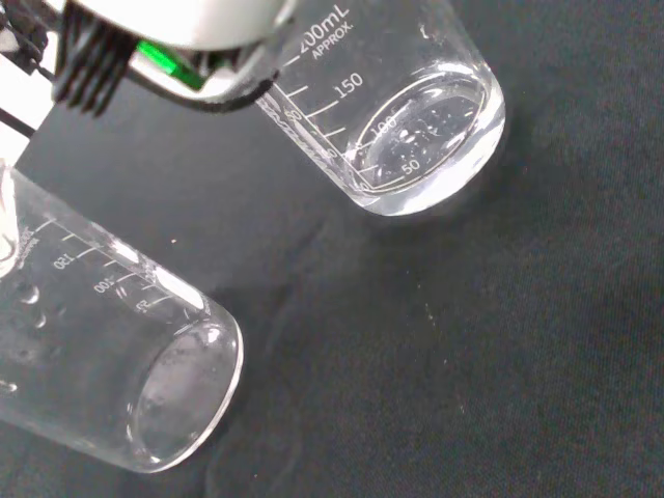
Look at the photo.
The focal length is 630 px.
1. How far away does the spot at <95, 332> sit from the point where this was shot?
186 mm
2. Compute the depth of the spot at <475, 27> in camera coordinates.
251 mm
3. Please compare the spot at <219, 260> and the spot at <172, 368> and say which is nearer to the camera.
The spot at <172, 368>
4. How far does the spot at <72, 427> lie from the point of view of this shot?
188 mm
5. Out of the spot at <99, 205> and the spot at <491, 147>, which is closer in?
The spot at <491, 147>
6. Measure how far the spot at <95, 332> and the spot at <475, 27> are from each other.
180 mm
